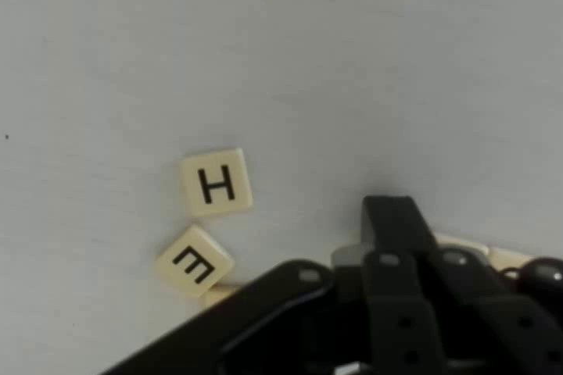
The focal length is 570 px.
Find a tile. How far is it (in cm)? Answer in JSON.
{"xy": [193, 263], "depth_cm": 17.9}
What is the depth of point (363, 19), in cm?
15.7
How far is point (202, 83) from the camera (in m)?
0.163
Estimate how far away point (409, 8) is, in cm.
15.6
